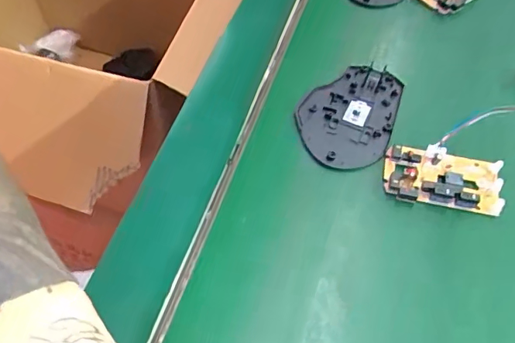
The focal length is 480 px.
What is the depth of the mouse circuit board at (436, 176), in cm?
34.5
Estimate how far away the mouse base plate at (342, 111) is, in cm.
38.2
